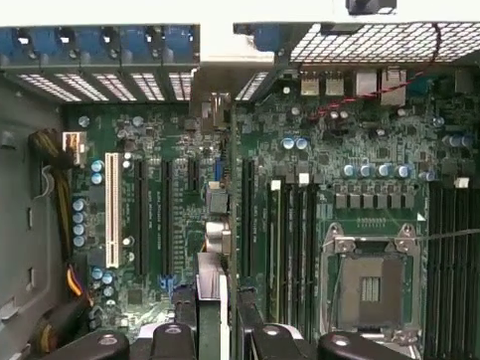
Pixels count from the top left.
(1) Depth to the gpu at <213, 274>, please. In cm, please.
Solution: approximately 14.5 cm
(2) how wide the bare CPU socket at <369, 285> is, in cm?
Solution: approximately 7.6 cm
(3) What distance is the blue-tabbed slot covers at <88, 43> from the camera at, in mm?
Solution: approximately 180 mm
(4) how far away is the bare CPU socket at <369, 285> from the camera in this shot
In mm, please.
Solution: approximately 299 mm
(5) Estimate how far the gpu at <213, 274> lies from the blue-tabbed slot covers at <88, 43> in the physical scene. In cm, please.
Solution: approximately 11.8 cm
